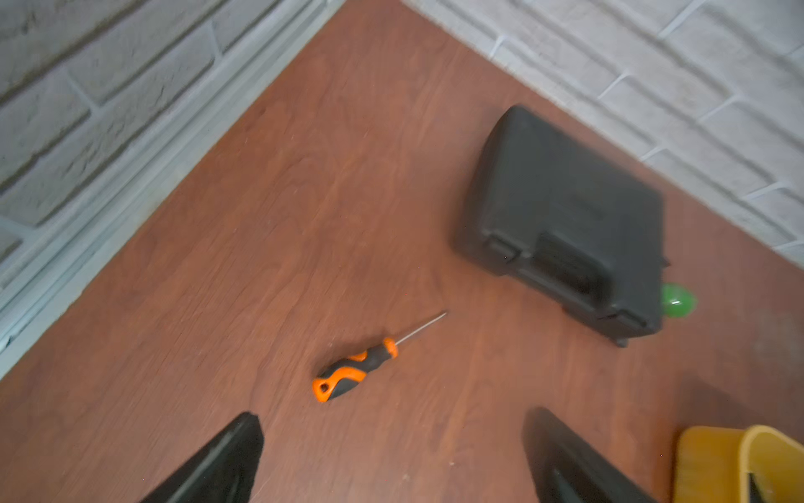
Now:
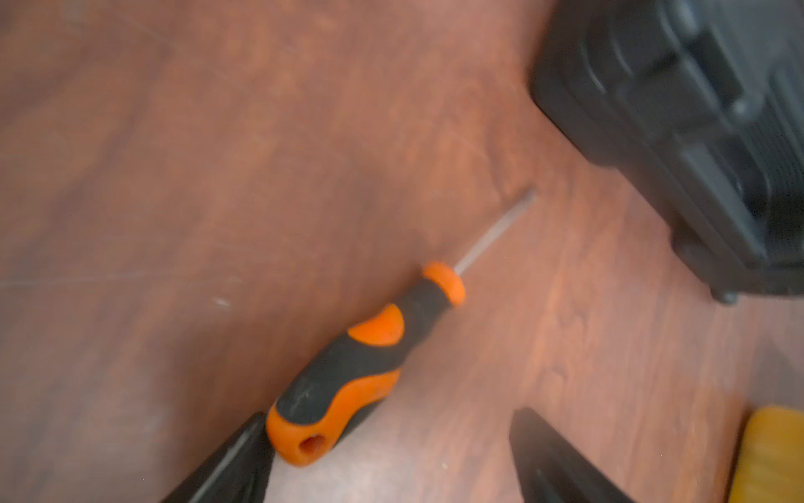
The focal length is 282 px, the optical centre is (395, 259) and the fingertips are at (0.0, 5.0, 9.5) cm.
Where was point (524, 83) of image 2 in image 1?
[448, 245]
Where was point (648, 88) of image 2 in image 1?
[486, 250]
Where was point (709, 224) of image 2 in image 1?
[559, 299]
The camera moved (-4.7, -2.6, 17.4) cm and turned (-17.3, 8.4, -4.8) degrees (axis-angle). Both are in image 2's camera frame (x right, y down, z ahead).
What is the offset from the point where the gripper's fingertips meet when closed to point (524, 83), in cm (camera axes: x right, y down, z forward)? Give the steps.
In image 1: (448, 245)
Lens distortion: small
With the camera's turn undone = (448, 245) rotated by (17.3, -8.4, 4.8) degrees = (412, 160)
Parallax in x = 412 - 524 = -112 px
Pixels from centre = 412 - 395 = 17 px
Depth = (focal length · move right - pixels from centre · move ahead) / parallax = (282 · (-4.7) - 17 · 17.4) / (-112) = (-1325.4 - 295.8) / (-112) = -1621.2 / (-112) = 14.5 cm
Right of the camera ≈ 6.7 cm
Down from the camera ≈ -8.4 cm
Offset = (right, down, depth) - fingertips = (6.7, -8.4, 14.5) - (0.0, 5.0, 9.5) = (6.7, -13.4, 5.0) cm
Between the fingers? no
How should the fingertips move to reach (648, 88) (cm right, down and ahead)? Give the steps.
In image 1: (486, 250)
Lens distortion: small
With the camera's turn undone = (486, 250) rotated by (17.3, -8.4, 4.8) degrees = (449, 169)
Parallax in x = 449 - 648 = -199 px
Pixels from centre = 449 - 395 = 54 px
Depth = (focal length · move right - pixels from centre · move ahead) / parallax = (282 · (-4.7) - 54 · 17.4) / (-199) = (-1325.4 - 939.6) / (-199) = -2265 / (-199) = 11.4 cm
Right of the camera ≈ 10.2 cm
Down from the camera ≈ -6.5 cm
Offset = (right, down, depth) - fingertips = (10.2, -6.5, 11.4) - (0.0, 5.0, 9.5) = (10.2, -11.5, 1.9) cm
Between the fingers? no
